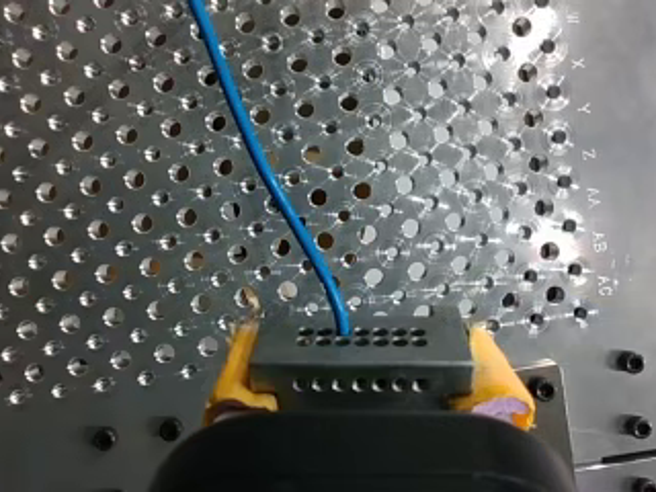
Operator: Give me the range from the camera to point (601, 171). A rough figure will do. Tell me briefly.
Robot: From where the picture was taken, point (601, 171) is about 27 centimeters away.
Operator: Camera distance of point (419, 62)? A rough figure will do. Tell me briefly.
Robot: The z-distance from the camera to point (419, 62) is 28 centimeters.
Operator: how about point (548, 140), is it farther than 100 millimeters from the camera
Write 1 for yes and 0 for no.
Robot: 1
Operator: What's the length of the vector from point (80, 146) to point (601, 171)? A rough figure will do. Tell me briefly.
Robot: A straight line from point (80, 146) to point (601, 171) would be 23 centimeters long.
